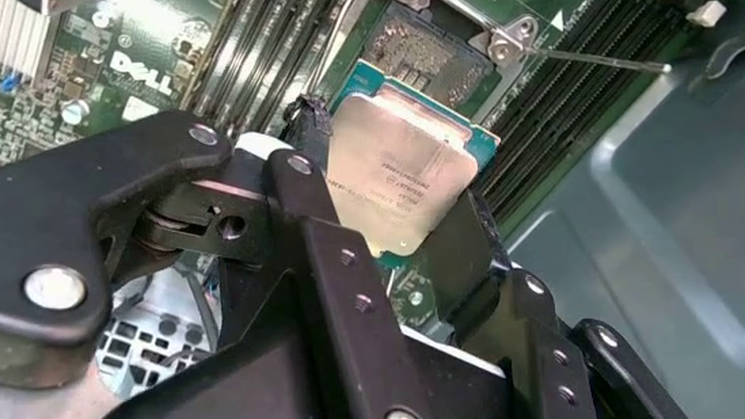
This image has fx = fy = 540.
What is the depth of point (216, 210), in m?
0.105
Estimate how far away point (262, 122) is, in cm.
23.7
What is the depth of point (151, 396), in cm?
6.2
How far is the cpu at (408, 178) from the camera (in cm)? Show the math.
Physical size: about 4.1 cm
Edges: (331, 133), (453, 204)
Apparent size = sqrt((453 - 331)^2 + (204 - 133)^2) = 141 px
Distance from the camera = focal length * physical size / apparent size = 540 * 4.1 / 141 = 15.7 cm
